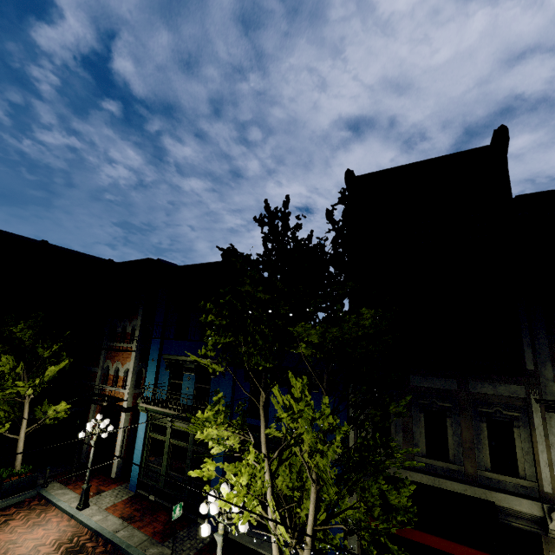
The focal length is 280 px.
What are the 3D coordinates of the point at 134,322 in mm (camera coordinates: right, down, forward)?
(-8594, 2691, 16719)

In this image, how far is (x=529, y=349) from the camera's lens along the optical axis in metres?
7.88

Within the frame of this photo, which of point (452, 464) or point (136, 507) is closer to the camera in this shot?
point (452, 464)

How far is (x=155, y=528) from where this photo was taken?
428 inches

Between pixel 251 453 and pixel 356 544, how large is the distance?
6.02 m

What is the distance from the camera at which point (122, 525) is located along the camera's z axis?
35.7 ft

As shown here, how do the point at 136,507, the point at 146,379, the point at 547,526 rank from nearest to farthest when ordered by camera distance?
the point at 547,526, the point at 136,507, the point at 146,379

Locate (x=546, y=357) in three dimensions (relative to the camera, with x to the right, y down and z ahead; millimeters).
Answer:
(7490, 2231, 7719)

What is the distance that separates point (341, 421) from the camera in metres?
9.59

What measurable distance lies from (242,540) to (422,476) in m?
7.16

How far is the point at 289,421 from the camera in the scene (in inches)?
236

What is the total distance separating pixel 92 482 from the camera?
45.7 ft

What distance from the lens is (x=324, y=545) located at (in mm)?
6555

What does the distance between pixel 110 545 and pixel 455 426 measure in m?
12.7

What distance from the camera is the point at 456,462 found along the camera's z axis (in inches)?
324

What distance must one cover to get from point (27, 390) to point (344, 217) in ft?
51.6

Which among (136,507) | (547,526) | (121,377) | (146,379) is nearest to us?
(547,526)

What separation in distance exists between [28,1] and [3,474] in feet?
407

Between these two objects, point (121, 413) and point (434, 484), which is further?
point (121, 413)

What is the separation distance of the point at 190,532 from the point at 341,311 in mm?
10972

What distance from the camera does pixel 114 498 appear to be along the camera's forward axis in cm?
1267

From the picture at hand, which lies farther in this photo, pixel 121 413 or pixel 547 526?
pixel 121 413

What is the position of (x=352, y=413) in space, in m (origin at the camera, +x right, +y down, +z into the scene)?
(2.39, 4.33, 8.84)
